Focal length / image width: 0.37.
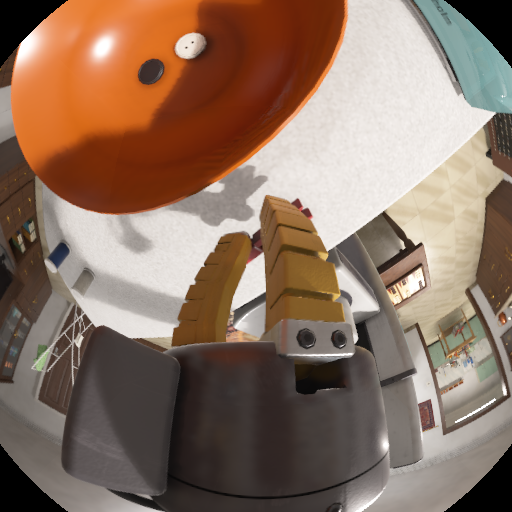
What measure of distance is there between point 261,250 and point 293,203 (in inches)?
1.77

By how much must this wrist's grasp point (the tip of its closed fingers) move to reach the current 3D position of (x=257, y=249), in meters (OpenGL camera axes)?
(-0.005, -0.010, -0.008)

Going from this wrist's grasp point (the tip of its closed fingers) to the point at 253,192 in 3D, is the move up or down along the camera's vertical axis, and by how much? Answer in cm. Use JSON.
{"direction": "up", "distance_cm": 4.2}

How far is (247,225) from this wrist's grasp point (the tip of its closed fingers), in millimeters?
53

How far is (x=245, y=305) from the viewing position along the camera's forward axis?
41.9cm

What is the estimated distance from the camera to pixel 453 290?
182.6 cm

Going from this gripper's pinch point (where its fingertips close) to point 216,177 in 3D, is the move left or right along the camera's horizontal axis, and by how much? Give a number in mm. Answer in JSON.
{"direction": "left", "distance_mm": 21}

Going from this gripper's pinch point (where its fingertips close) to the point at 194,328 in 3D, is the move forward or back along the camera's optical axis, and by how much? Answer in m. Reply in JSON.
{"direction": "back", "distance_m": 0.053}

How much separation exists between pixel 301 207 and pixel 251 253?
5.4 centimetres

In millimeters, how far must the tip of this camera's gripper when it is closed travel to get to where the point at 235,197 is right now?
54

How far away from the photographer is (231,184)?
160 millimetres

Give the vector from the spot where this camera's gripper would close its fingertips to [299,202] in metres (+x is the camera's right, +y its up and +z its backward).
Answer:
(0.023, 0.021, 0.017)

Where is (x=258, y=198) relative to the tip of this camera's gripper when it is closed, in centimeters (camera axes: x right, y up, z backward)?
(-0.4, 3.8, -2.8)

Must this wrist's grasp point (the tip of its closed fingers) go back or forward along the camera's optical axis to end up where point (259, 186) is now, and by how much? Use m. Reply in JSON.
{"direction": "forward", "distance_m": 0.020}

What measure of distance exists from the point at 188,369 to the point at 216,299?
0.06 metres

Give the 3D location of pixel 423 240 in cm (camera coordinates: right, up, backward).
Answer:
(149.8, 13.9, -124.6)

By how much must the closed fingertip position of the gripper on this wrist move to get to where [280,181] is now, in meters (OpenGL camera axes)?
(0.015, 0.050, -0.016)

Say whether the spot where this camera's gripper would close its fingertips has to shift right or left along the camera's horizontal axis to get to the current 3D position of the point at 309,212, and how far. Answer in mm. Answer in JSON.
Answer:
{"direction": "right", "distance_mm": 32}

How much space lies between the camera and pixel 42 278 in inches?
62.53

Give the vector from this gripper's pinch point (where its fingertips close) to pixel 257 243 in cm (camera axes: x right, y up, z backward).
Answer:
(-0.5, -0.5, -0.2)
